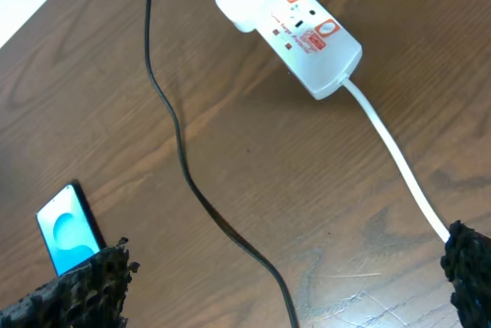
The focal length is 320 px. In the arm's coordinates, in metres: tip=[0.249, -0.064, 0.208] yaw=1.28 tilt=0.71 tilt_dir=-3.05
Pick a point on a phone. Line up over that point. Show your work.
Phone: at (71, 233)
Spot straight below the gripper: (345, 235)
Offset right in the image ≈ -0.328 m
Offset up in the image ≈ -0.005 m
Image right, in the arm's axes = (cos(yaw), sin(yaw)) = (cos(1.28), sin(1.28)) = (0.287, 0.958)
Image up, in the arm's axes = (-sin(yaw), cos(yaw)) = (-0.958, 0.287)
Move = offset right × image right + offset up × image up = -0.328 × (0.287, 0.958) + (-0.005) × (-0.958, 0.287) = (-0.089, -0.316) m
Target = tip + move = (0.249, -0.064) + (-0.089, -0.316) = (0.160, -0.380) m
Length of the move = √((-0.089)² + (-0.316)²) = 0.328 m
Lined up to begin with (within 0.02 m)? 0.328 ≥ 0.02, so no
